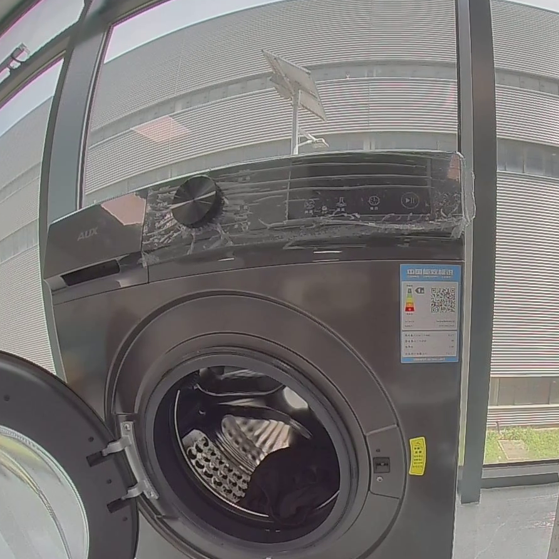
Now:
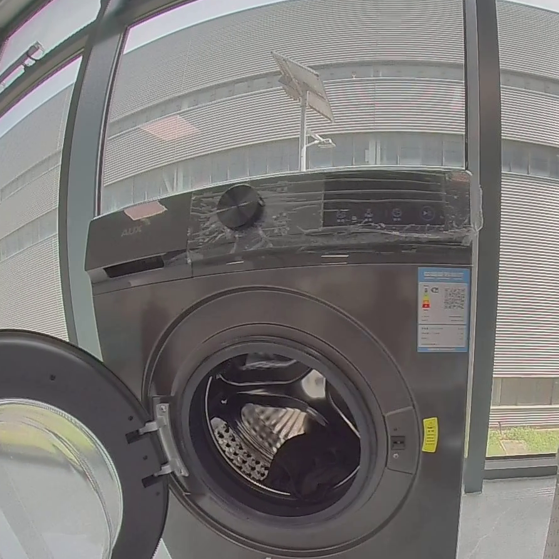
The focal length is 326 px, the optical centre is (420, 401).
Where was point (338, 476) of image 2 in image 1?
[320, 497]
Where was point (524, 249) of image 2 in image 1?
[519, 247]
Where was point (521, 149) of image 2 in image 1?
[516, 148]
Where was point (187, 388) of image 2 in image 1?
[150, 404]
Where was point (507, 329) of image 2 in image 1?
[503, 327]
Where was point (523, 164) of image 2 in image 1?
[518, 163]
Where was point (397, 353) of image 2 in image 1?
[379, 365]
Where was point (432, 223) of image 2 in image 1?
[416, 212]
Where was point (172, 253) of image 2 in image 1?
[129, 257]
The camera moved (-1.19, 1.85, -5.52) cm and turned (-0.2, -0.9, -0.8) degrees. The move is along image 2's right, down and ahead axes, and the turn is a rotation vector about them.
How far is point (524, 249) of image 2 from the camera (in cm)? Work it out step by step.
Same point in image 1: (519, 247)
Lens distortion: too large to triangulate
Depth by eye ~ 96.4 cm
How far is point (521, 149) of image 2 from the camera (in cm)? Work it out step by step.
Same point in image 1: (516, 148)
Lens distortion: too large to triangulate
Depth by eye ~ 84.0 cm
